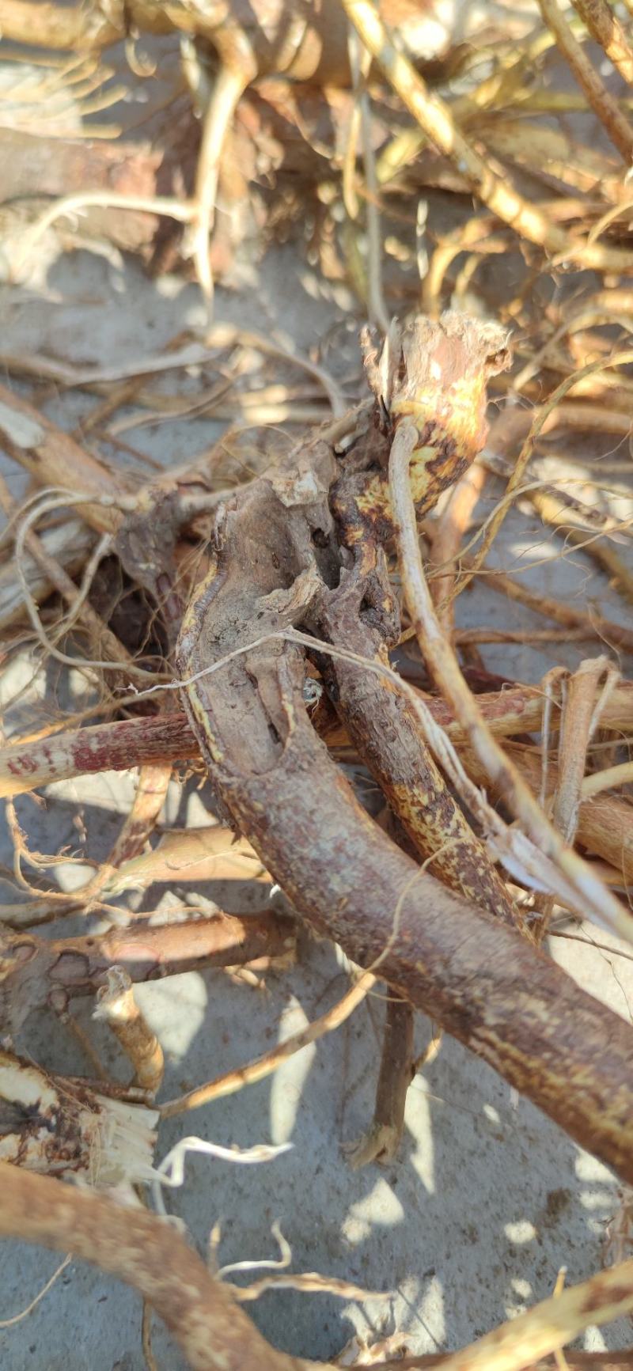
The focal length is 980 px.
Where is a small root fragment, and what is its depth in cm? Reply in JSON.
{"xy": [389, 1088], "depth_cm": 23.5}
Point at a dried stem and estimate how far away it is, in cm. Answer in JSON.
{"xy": [273, 1056], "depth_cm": 21.9}
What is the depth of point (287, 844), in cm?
16.7
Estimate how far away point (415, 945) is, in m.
0.157
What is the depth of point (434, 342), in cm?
19.8
